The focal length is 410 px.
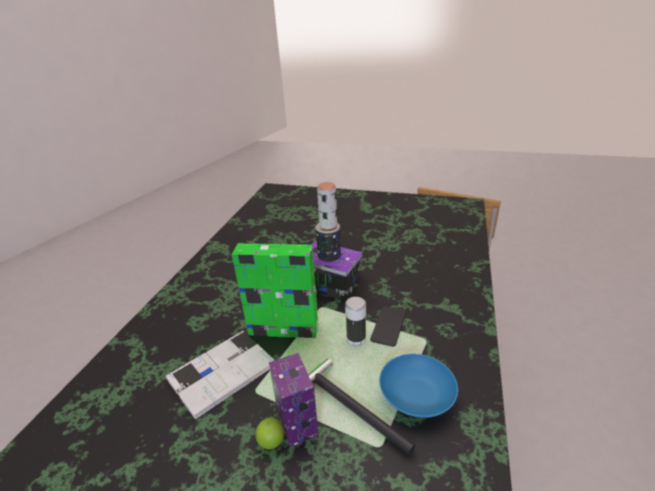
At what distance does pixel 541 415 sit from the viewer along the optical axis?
1.939 m

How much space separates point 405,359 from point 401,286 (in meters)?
0.334

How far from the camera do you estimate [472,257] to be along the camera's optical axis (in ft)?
4.671

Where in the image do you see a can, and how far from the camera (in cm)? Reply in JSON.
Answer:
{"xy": [327, 205], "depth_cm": 116.1}

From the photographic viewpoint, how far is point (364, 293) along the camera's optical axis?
128.4 centimetres

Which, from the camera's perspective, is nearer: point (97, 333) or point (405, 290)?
point (405, 290)

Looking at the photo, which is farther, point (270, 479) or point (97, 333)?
point (97, 333)

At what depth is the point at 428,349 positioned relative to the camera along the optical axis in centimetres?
107.5

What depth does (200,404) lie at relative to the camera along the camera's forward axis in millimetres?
944

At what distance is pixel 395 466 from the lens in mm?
816

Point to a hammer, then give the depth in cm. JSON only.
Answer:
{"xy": [359, 407], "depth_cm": 90.4}

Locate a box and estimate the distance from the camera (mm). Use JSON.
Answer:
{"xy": [277, 289], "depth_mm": 1046}

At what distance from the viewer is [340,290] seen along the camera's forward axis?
4.092 feet

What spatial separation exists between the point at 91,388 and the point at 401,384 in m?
0.771

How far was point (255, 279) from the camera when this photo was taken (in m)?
1.037

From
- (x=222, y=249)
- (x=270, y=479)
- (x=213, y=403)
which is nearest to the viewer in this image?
(x=270, y=479)

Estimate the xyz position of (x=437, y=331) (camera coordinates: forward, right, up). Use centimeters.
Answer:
(112.7, 30.5, -23.9)

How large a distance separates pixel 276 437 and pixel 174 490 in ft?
0.708

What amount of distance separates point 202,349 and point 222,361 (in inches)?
3.71

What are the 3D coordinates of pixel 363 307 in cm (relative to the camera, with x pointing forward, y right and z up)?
(102.8, 9.0, -15.6)
